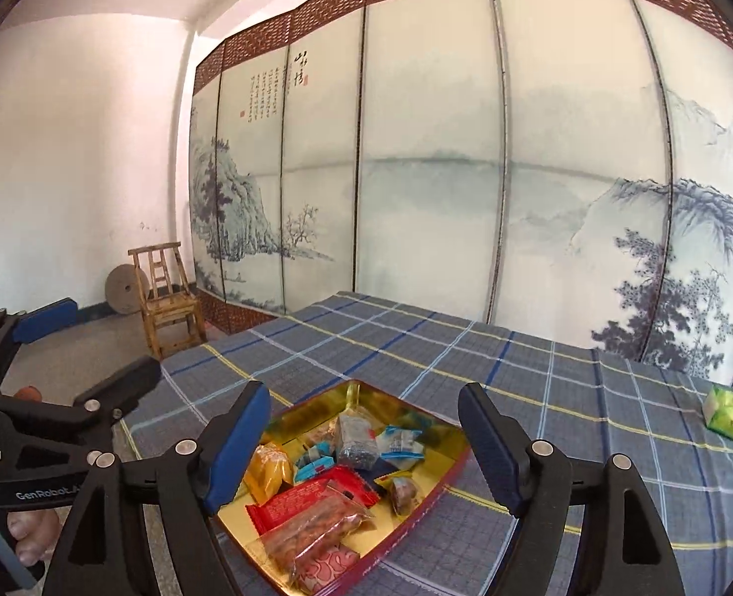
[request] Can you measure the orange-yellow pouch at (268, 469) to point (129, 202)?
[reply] Approximately 308.2 cm
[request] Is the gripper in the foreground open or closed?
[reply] The gripper in the foreground is open, with its two jaws spread apart.
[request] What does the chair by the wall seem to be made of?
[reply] The chair seems to be made of wood or bamboo.
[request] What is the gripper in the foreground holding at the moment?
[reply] It isn't holding anything, as there is nothing gripped between its jaws.
